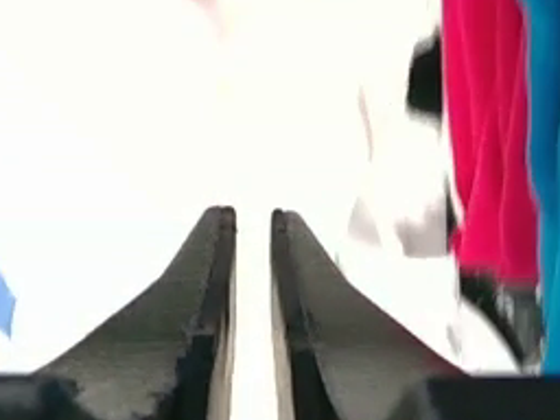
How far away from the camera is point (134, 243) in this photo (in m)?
0.325

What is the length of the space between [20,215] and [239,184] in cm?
9.6

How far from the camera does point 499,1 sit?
0.613 feet

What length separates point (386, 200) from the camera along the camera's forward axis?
29.7 centimetres

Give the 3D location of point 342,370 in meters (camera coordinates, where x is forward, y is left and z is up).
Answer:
(0.080, -0.006, -0.014)

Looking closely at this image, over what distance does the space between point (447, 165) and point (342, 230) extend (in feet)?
0.137

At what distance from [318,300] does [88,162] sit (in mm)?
223

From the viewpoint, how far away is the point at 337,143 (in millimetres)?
273

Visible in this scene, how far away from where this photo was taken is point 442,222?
0.298 metres

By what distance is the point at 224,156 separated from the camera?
0.292m

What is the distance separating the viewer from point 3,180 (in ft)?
1.073

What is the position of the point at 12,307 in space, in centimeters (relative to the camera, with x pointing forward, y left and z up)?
(36.9, 11.5, -4.1)

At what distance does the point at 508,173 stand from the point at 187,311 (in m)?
0.122

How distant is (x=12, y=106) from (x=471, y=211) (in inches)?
6.76

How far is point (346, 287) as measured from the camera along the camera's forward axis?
0.349ft

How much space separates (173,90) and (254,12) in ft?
0.136

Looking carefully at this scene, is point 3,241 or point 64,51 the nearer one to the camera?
point 64,51

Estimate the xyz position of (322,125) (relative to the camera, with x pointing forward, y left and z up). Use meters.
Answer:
(0.274, -0.013, 0.027)

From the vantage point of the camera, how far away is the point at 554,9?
148 millimetres
